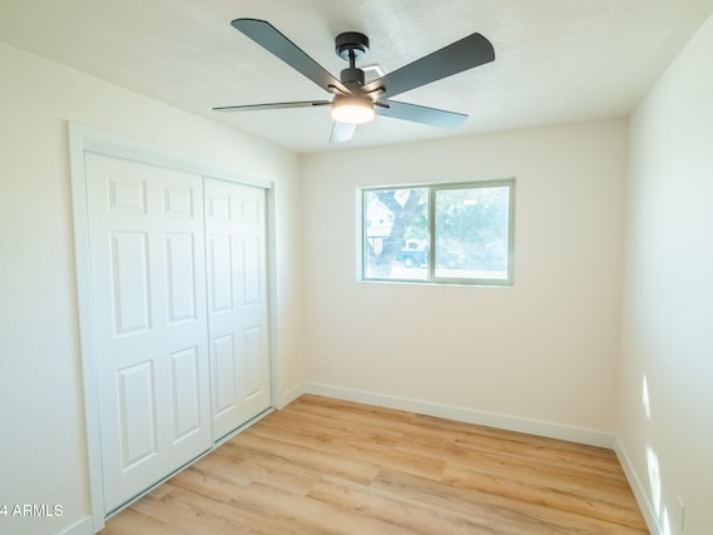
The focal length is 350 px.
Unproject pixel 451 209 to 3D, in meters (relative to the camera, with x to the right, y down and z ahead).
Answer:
(0.86, -0.51, 3.10)

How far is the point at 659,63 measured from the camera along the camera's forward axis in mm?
1671

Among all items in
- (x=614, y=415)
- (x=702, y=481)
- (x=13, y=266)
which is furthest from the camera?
(x=614, y=415)

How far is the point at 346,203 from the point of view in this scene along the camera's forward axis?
3.44 metres

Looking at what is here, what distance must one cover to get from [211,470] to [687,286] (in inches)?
117

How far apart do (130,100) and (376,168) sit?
1.90 m

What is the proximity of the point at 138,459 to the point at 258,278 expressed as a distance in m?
1.52

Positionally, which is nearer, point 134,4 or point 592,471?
point 134,4

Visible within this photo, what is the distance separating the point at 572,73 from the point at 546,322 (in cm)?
176

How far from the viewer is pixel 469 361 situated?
3.00 meters

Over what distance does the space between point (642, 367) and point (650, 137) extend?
4.46 ft

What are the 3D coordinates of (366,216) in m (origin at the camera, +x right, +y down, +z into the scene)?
(0.11, -0.52, 3.53)

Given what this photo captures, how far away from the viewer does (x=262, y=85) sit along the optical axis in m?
2.01

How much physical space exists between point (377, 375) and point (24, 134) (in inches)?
116

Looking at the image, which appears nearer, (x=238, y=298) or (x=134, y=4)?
(x=134, y=4)

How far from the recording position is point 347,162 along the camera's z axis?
3393 millimetres

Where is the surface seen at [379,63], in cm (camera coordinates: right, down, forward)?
(12, -100, 172)

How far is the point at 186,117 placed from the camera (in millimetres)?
2444

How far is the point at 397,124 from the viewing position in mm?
2606

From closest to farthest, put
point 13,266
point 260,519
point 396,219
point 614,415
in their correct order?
point 13,266 → point 260,519 → point 614,415 → point 396,219

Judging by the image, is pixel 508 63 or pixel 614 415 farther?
pixel 614 415

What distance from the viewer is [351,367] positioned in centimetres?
352

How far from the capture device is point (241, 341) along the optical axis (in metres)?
3.03
